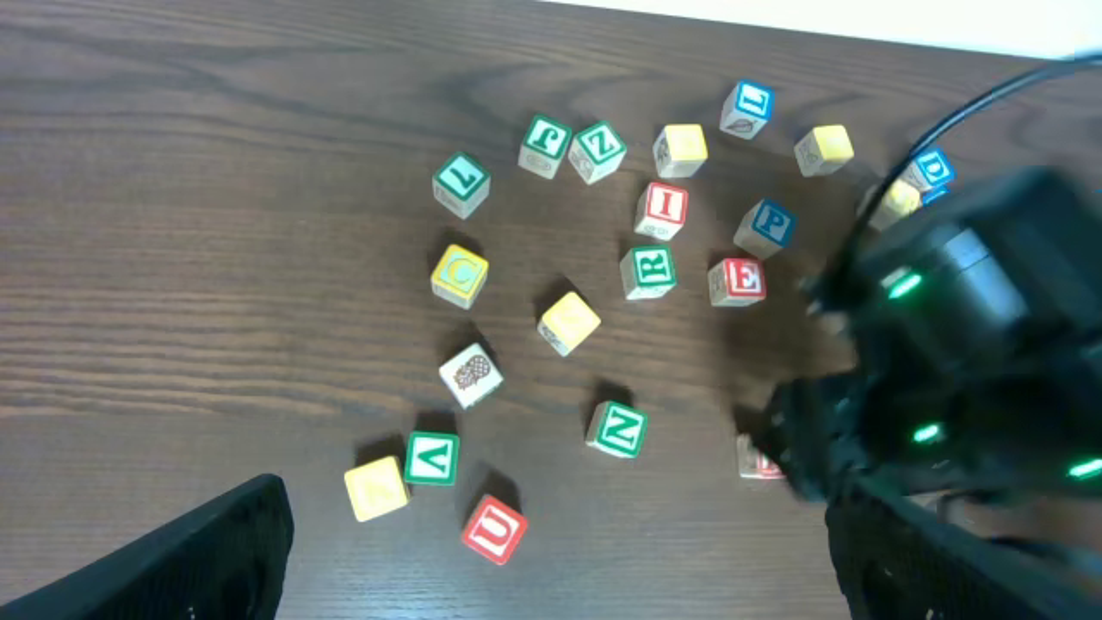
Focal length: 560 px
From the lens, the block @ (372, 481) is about 0.333 m away.
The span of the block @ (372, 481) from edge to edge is 0.030 m.
